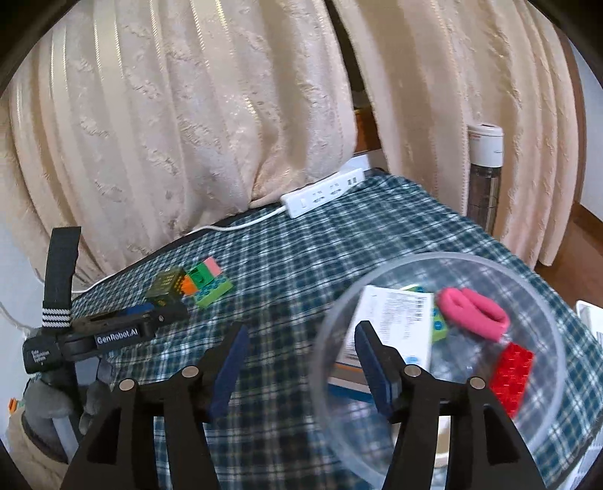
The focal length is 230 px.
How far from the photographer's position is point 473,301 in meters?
0.18

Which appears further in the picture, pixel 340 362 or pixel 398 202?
pixel 398 202

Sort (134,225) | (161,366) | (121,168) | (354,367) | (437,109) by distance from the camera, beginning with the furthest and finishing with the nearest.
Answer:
1. (134,225)
2. (121,168)
3. (437,109)
4. (161,366)
5. (354,367)

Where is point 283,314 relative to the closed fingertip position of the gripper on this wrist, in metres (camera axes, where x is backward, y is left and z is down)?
(-0.134, 0.024, 0.021)

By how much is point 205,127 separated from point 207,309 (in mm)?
320

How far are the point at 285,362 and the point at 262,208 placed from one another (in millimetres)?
392

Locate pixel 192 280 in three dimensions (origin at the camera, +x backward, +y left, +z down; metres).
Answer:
(-0.335, 0.174, 0.024)

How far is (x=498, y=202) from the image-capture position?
0.47m

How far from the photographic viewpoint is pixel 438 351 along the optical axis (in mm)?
171

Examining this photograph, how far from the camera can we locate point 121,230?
493 mm

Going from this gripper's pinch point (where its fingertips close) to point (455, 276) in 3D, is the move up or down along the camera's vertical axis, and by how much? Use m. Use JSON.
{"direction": "up", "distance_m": 0.023}

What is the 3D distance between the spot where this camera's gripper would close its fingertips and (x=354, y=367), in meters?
0.05

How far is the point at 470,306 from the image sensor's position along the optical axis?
17.6 centimetres

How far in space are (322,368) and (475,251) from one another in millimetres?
241

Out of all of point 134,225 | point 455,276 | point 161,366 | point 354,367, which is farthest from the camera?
point 134,225

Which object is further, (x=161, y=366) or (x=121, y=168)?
(x=121, y=168)

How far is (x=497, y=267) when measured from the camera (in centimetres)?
17.7

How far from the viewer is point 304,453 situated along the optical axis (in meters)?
0.14

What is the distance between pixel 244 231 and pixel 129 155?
36.0 cm

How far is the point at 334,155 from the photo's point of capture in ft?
1.31

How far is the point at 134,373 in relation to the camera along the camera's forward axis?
0.24 meters

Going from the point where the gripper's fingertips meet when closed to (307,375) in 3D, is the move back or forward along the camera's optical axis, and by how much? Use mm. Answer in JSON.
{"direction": "forward", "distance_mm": 67}

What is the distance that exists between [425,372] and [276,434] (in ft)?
0.49

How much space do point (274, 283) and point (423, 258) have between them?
192 mm

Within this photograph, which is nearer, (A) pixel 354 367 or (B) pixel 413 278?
(A) pixel 354 367

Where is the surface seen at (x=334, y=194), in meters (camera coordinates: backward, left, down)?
(-0.460, -0.064, -0.145)

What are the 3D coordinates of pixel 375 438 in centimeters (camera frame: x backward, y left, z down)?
(-13.5, -5.6, 13.2)
